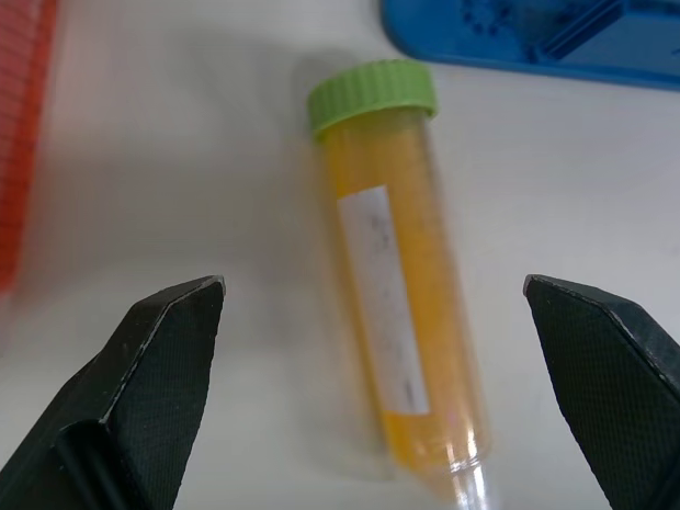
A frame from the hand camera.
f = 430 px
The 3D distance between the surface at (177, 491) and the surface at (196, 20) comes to 12 cm.
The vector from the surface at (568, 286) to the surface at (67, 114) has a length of 13 cm.
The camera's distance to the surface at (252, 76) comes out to 13 cm.
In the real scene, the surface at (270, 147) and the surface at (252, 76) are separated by 2 cm, point to point.
